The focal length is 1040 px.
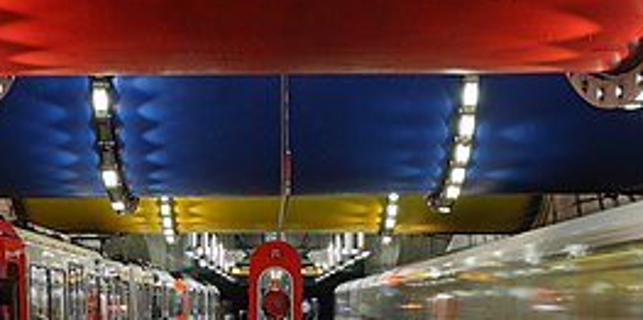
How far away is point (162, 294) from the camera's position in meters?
30.9

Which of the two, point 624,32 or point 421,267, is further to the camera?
point 421,267

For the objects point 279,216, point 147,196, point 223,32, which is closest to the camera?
point 223,32

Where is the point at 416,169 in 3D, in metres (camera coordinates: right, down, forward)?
(1.55, 0.17, 17.13)

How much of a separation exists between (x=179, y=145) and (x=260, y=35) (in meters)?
9.39

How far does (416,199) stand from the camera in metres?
22.7

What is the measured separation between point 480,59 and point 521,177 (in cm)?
992

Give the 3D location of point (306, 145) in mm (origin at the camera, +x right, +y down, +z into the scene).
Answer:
(-234, -221, 16237)

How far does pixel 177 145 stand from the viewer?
53.4ft

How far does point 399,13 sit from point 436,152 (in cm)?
990

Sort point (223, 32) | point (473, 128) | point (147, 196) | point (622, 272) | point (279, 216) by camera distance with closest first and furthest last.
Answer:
point (223, 32)
point (622, 272)
point (473, 128)
point (147, 196)
point (279, 216)

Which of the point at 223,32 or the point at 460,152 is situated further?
the point at 460,152

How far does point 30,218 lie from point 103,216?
64.9 inches

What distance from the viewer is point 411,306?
80.1 feet

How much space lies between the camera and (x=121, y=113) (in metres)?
15.3

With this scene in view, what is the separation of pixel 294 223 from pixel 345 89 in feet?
31.2

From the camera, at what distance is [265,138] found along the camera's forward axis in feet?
52.7

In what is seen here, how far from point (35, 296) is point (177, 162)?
3.49 m

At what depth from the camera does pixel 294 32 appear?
23.1 ft

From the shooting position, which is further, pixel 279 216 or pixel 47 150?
pixel 279 216

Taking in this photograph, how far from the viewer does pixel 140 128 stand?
51.6ft

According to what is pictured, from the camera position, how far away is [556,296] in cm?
1260

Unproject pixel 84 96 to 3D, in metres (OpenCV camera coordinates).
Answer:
(-3.38, -0.90, 14.82)
